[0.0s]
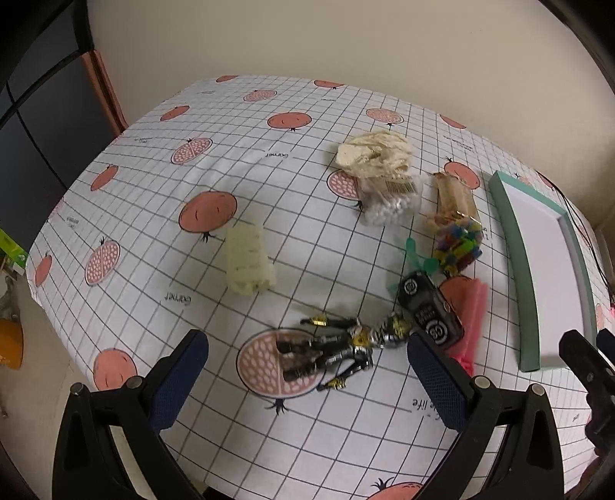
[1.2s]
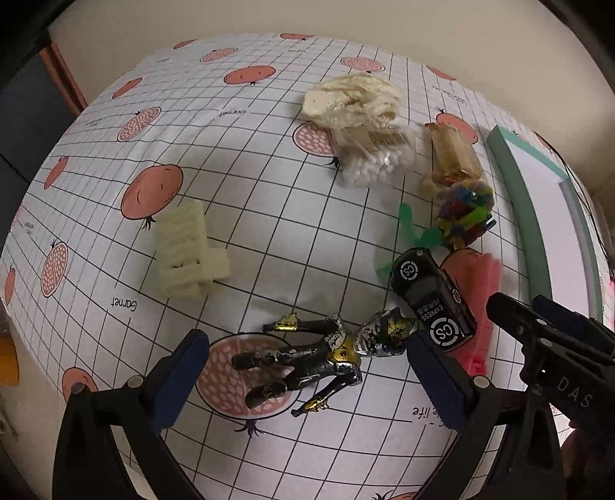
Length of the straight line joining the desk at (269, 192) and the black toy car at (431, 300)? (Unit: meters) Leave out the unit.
0.139
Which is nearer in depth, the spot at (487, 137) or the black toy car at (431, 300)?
black toy car at (431, 300)
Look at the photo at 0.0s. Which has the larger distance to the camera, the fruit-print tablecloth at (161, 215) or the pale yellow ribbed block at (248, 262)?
fruit-print tablecloth
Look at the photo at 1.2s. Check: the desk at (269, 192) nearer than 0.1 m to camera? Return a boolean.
false
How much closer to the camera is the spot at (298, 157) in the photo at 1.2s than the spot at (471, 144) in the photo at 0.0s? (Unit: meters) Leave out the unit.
0.149
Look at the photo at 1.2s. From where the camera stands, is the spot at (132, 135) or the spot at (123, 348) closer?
spot at (123, 348)
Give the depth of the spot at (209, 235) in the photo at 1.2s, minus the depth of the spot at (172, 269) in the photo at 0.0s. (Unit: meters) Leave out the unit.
-0.051
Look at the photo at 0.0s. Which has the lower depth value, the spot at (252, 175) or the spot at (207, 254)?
spot at (207, 254)
